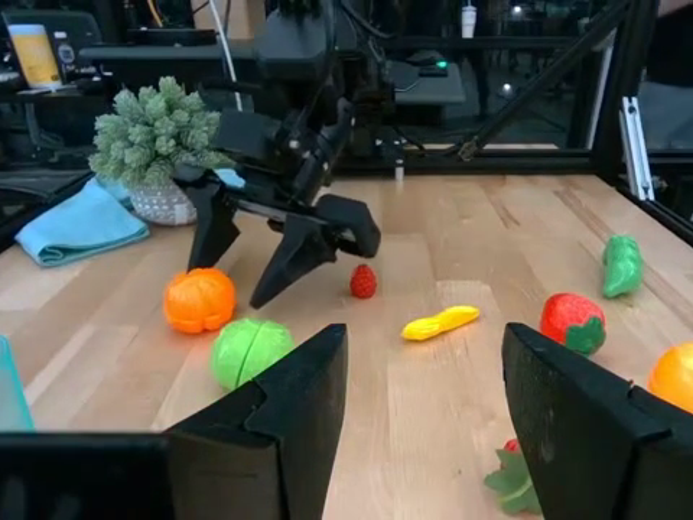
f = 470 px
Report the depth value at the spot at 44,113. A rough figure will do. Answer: roughly 283 cm
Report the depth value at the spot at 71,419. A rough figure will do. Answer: roughly 29 cm
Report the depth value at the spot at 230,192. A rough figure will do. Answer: roughly 42 cm
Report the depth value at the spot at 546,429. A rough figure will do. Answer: roughly 8 cm
